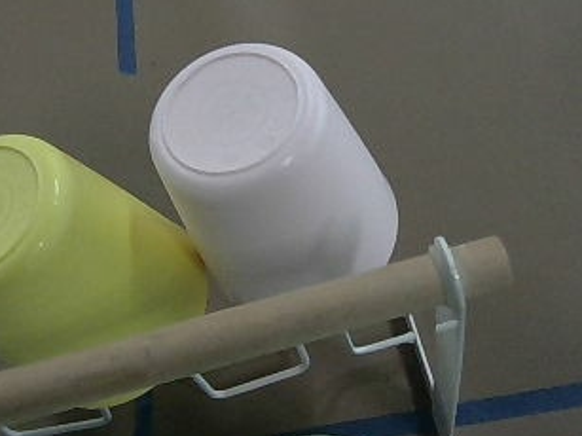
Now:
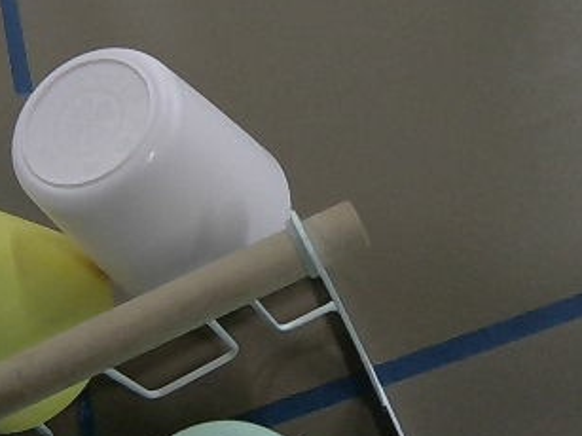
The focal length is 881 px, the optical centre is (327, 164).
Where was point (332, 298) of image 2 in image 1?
[411, 329]
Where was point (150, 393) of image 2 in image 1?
[215, 392]
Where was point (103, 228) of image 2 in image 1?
[228, 221]
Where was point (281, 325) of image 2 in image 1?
[356, 347]
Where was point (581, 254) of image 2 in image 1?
out of view
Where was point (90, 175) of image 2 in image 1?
[228, 167]
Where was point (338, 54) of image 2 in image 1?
[444, 85]
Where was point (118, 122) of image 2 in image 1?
[263, 119]
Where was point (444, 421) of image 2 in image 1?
out of view
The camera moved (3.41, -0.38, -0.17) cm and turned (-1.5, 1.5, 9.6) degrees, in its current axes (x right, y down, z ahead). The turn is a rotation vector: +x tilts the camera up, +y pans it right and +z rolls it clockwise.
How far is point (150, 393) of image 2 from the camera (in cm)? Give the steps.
Same point in image 1: (215, 392)
Lens distortion: small
With the camera's turn undone = (215, 392) rotated by (1.5, -1.5, -9.6) degrees = (230, 386)
Shift in x = 230 − 150 = 80 px
Pixels from centre = 230 − 327 = -97 px
Depth = (focal length × move right − pixels from centre × move ahead) / shift = (881 × 3.41 − (-97) × (-0.17)) / 80 = (3004.21 − 16.49) / 80 = 2987.72 / 80 = 37.3 cm
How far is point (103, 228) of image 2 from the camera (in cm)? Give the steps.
Same point in image 1: (228, 221)
Lens distortion: small
With the camera's turn undone = (228, 221) rotated by (1.5, -1.5, -9.6) degrees = (214, 216)
Shift in x = 214 − 103 = 111 px
Pixels from centre = 214 − 327 = -113 px
Depth = (focal length × move right − pixels from centre × move ahead) / shift = (881 × 3.41 − (-113) × (-0.17)) / 111 = (3004.21 − 19.21) / 111 = 2985 / 111 = 26.9 cm
